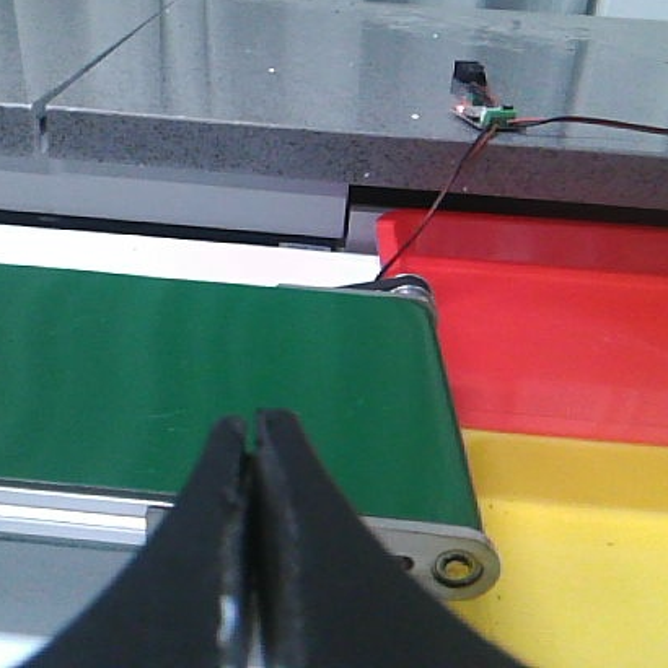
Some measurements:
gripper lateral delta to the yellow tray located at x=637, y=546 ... 0.163 metres right
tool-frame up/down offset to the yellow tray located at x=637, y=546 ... 0.166 metres down
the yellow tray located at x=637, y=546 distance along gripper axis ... 0.185 metres
